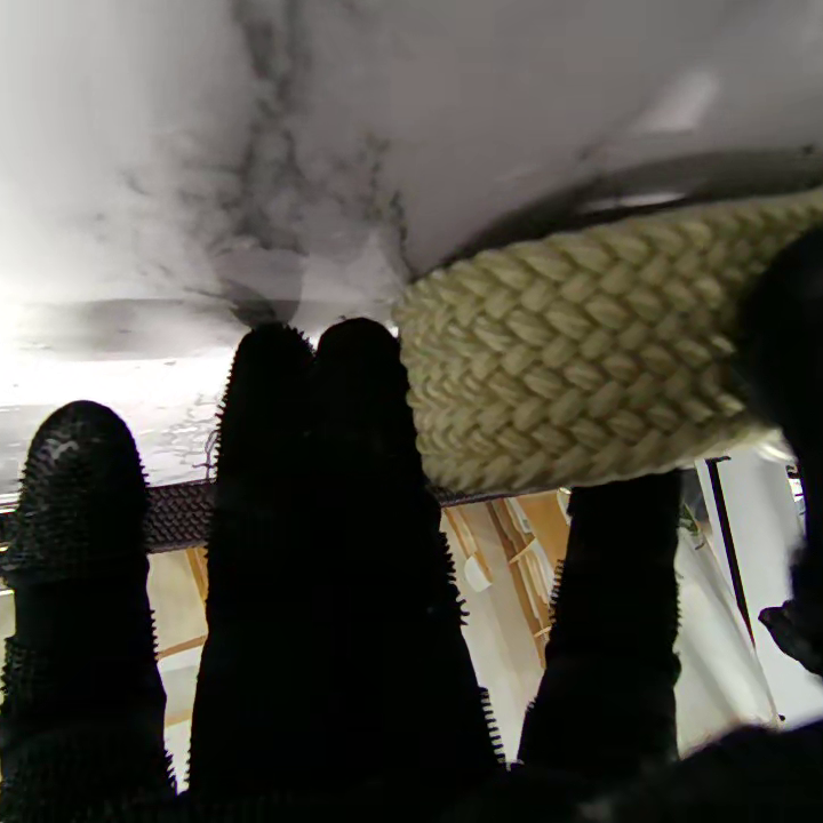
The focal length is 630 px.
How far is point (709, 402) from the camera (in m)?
0.082
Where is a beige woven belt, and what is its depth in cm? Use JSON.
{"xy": [564, 333], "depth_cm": 8.2}
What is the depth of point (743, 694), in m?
1.228
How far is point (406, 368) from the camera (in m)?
0.100
